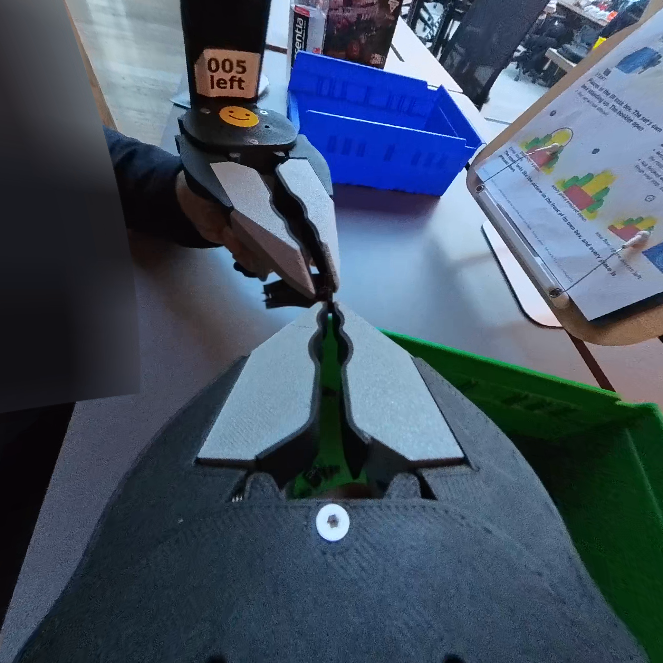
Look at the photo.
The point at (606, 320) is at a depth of 30 cm.
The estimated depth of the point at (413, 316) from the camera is 36 cm.
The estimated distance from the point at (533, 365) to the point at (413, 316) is 17 cm.
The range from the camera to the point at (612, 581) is 22 cm.
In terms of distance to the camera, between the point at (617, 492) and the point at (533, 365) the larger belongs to the point at (533, 365).
